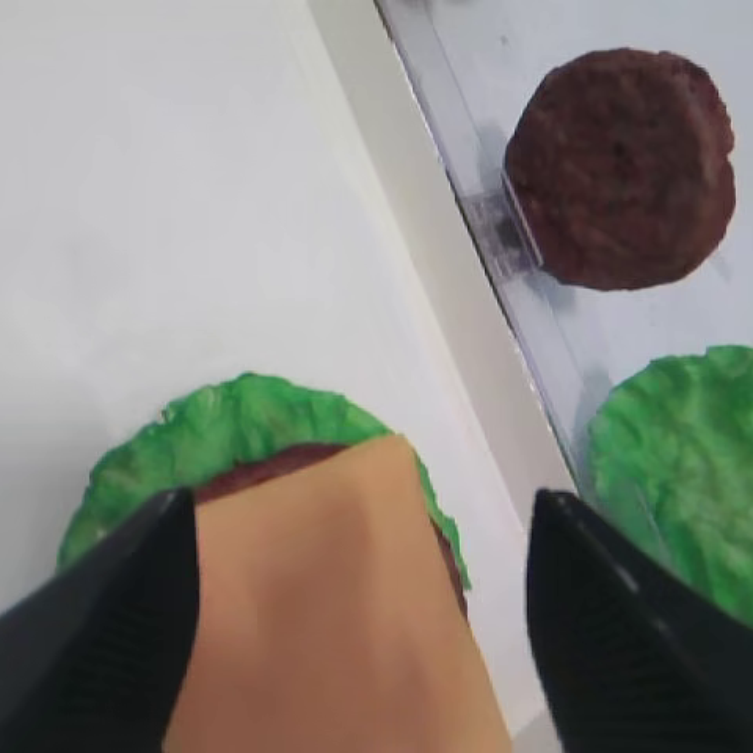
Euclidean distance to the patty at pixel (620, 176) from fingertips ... 205 millimeters
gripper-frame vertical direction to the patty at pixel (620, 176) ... up
